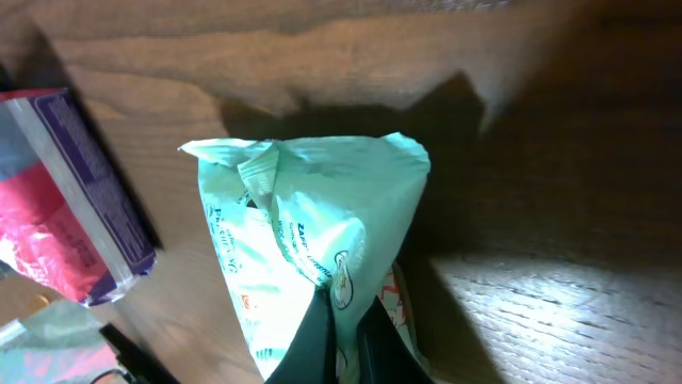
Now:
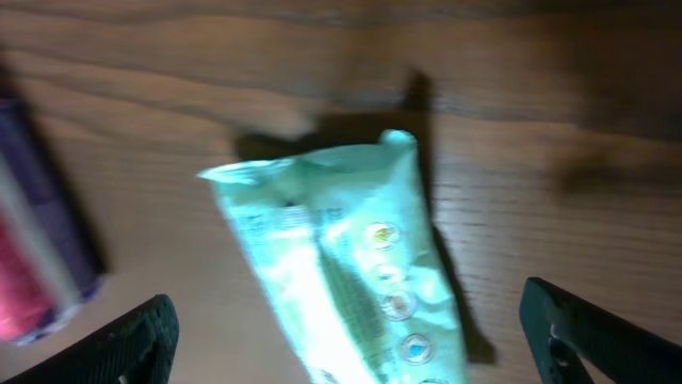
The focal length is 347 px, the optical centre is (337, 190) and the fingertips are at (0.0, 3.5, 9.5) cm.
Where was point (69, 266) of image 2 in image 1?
[120, 241]
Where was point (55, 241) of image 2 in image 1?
[105, 218]
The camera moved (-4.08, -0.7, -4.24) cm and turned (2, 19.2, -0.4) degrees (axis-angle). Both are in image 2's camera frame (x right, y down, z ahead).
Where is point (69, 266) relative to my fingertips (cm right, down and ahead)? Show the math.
Match in image 1: (120, 241)
Lens distortion: small
Without the rotation = (120, 241) rotated by (-2, -19.2, 0.4) degrees = (-98, 271)
Parallax in x = -98 − 69 = -167 px
Pixels from centre = -98 − 337 = -435 px
Depth = (focal length × move right − pixels from centre × move ahead) ÷ parallax = (347 × (-4.08) − (-435) × (-4.24)) ÷ (-167) = (-1415.76 − 1844.4) ÷ (-167) = -3260.16 ÷ (-167) = 19.5 cm
Right of the camera ≈ -15.3 cm
Down from the camera ≈ 4.3 cm
From the fingertips = (right, down, depth) − fingertips = (-15.3, 4.3, 19.5) − (0.0, 3.5, 9.5) = (-15.3, 0.8, 10.0) cm
Would the fingertips close on that exact spot? no
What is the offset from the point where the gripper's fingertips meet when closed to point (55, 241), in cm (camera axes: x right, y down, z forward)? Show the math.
Match in image 1: (105, 218)
Lens distortion: small
Without the rotation = (105, 218) rotated by (-2, -19.2, 0.4) degrees = (-125, 241)
Parallax in x = -125 − 55 = -180 px
Pixels from centre = -125 − 337 = -462 px
Depth = (focal length × move right − pixels from centre × move ahead) ÷ parallax = (347 × (-4.08) − (-462) × (-4.24)) ÷ (-180) = (-1415.76 − 1958.88) ÷ (-180) = -3374.64 ÷ (-180) = 18.7 cm
Right of the camera ≈ -15.4 cm
Down from the camera ≈ 2.8 cm
From the fingertips = (right, down, depth) − fingertips = (-15.4, 2.8, 18.7) − (0.0, 3.5, 9.5) = (-15.4, -0.7, 9.2) cm
Would the fingertips close on that exact spot? no
